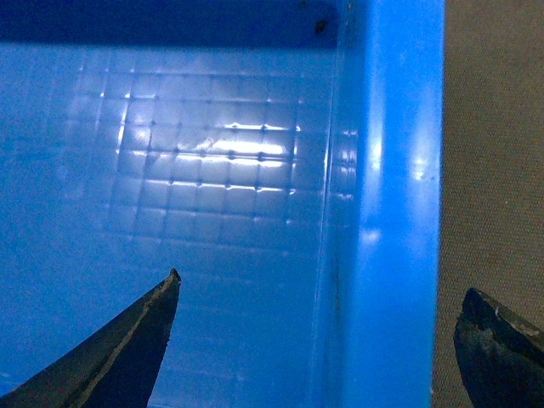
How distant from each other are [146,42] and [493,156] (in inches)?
10.54

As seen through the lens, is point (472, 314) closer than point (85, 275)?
Yes

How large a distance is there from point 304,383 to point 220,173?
5.74 inches

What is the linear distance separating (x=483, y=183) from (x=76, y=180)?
0.945 feet

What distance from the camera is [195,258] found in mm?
227

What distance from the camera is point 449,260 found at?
223mm

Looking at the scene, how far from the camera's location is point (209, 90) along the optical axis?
24.8 centimetres

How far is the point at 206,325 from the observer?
0.721 ft

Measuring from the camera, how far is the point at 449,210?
229 mm

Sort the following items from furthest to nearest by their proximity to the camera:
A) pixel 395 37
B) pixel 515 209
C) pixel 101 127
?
1. pixel 101 127
2. pixel 515 209
3. pixel 395 37

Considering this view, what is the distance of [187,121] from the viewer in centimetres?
24.5

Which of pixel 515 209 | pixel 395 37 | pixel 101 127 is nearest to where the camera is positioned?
pixel 395 37

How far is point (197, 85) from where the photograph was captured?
24.9cm

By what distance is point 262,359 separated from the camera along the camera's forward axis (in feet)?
0.697

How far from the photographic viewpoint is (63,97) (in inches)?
10.30

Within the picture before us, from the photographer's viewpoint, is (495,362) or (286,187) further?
(286,187)

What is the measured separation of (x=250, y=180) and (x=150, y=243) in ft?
0.265

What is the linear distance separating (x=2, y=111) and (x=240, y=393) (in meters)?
0.280

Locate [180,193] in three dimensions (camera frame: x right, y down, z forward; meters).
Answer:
(-0.068, -0.012, 0.237)

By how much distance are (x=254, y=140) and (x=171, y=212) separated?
0.251 feet

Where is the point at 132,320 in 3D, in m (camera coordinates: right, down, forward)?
(-0.034, 0.026, 0.079)

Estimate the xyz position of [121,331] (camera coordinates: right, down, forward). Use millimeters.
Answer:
(-35, 27, 76)

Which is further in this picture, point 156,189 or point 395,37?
point 156,189
